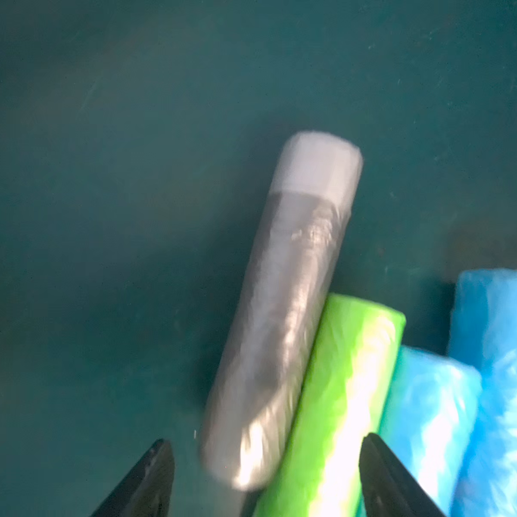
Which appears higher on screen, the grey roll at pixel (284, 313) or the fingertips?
the grey roll at pixel (284, 313)

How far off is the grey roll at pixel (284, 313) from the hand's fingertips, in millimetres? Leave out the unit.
49

